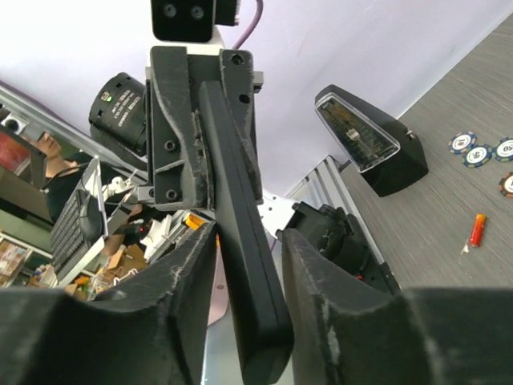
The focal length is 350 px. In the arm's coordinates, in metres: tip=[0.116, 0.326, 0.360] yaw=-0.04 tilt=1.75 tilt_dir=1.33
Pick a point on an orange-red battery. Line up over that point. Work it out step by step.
Orange-red battery: pixel (481, 218)
Where the gripper would land: (248, 232)
Error right in the picture ≈ 0.059 m
Error up in the picture ≈ 0.223 m
Picture right, in the arm's axes = (cos(yaw), sin(yaw)) = (cos(-0.04), sin(-0.04)) = (0.999, -0.040)
Picture up, in the arm's axes = (-sin(yaw), cos(yaw)) = (0.040, 0.999)
Move = error right · picture right + error up · picture up = 0.059 · (0.999, -0.040) + 0.223 · (0.040, 0.999) = (0.068, 0.220) m
Goal = tip + move = (0.116, 0.326) + (0.068, 0.220) = (0.184, 0.546) m
Distance to move = √(0.068² + 0.220²) = 0.230 m
Lined up before moving (within 0.02 m)? 0.230 ≥ 0.02, so no
